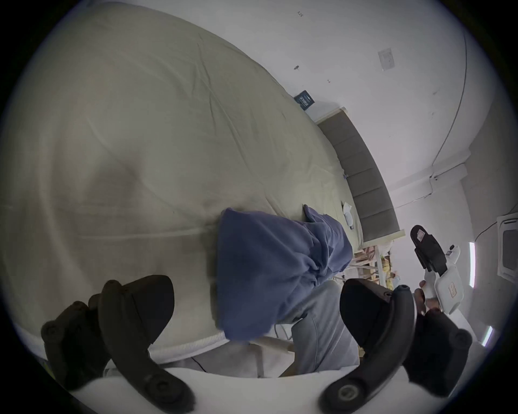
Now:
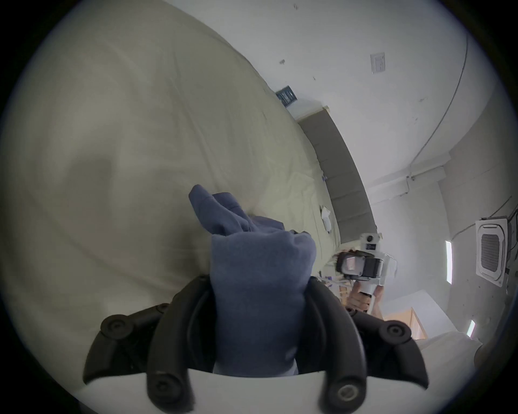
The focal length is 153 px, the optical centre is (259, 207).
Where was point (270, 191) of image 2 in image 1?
[290, 174]
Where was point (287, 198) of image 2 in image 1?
[306, 184]
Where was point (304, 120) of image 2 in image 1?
[323, 122]
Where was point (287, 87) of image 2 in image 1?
[304, 92]
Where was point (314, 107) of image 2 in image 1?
[332, 109]
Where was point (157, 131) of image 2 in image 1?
[197, 113]
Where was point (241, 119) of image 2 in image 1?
[261, 114]
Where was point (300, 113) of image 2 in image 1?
[318, 115]
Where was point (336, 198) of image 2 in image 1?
[357, 196]
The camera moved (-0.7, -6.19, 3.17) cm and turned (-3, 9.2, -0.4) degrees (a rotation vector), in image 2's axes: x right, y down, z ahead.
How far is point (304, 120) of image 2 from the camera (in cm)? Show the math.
In image 1: (323, 122)
Lens distortion: too large to triangulate
Depth ≈ 120.9 cm
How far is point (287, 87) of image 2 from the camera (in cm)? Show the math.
In image 1: (304, 92)
Lens distortion: too large to triangulate
Depth ≈ 94.8 cm
